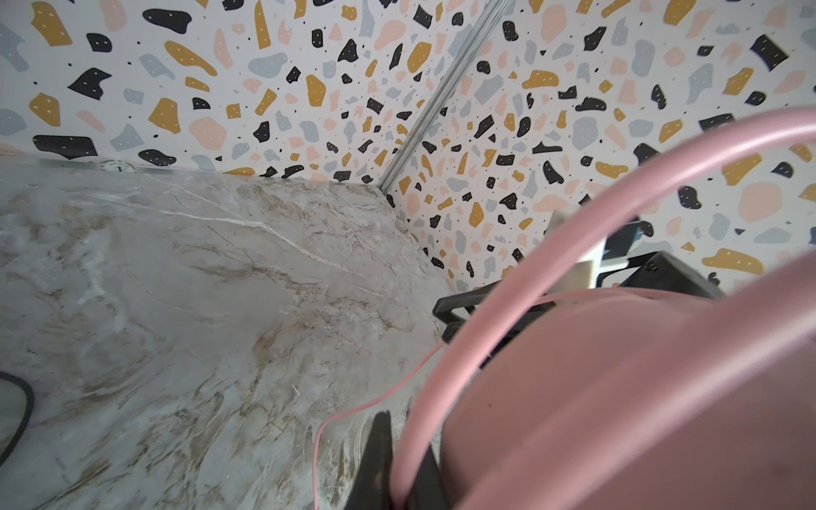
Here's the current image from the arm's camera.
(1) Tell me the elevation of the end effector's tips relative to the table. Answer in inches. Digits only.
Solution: 12.3
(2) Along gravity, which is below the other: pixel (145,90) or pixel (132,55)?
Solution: pixel (145,90)
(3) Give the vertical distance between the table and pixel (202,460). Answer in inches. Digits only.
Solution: 0.0
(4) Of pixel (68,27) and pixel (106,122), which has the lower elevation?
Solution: pixel (106,122)
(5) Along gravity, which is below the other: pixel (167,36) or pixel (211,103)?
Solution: pixel (211,103)
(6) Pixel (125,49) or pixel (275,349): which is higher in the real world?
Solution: pixel (125,49)
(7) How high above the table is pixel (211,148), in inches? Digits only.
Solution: 1.1
